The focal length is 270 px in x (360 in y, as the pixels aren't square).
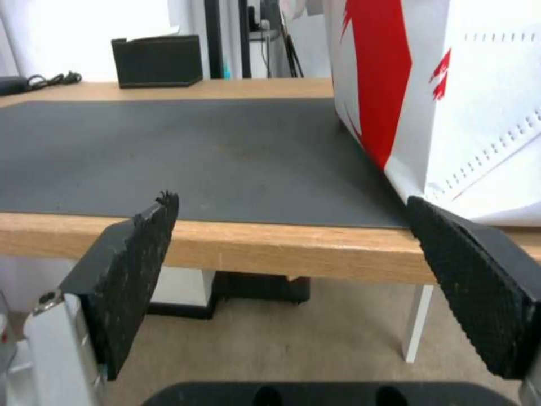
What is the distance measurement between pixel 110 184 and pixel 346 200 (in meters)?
0.27

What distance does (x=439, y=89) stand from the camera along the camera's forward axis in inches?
7.39

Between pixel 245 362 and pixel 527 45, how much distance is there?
3.420 ft

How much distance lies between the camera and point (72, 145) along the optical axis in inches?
16.16

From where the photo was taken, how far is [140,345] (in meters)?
1.11

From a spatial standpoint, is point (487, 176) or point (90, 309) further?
point (487, 176)

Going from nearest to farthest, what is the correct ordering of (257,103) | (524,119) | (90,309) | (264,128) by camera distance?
1. (90,309)
2. (524,119)
3. (264,128)
4. (257,103)

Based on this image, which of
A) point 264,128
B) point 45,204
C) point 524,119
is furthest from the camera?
point 264,128

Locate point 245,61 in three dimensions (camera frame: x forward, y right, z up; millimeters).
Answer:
(1490, -138, 575)

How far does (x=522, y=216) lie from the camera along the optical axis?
0.690 ft

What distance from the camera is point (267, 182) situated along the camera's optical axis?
307 millimetres

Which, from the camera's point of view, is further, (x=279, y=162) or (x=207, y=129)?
(x=207, y=129)

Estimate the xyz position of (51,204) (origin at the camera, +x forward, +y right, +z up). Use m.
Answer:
(0.290, -0.235, -0.002)

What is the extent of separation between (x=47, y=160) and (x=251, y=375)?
2.770 feet

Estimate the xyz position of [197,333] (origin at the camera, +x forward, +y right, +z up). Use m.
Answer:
(1.135, -0.306, -0.409)

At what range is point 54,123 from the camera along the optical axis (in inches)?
19.74

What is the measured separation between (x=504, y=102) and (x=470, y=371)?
1.09 m

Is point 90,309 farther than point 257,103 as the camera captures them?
No

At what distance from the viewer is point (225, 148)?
38.0 centimetres

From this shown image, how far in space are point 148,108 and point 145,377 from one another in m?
0.81

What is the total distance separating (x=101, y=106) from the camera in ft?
1.93

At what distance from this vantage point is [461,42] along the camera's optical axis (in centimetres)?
18.0

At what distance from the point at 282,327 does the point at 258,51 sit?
1.36 metres
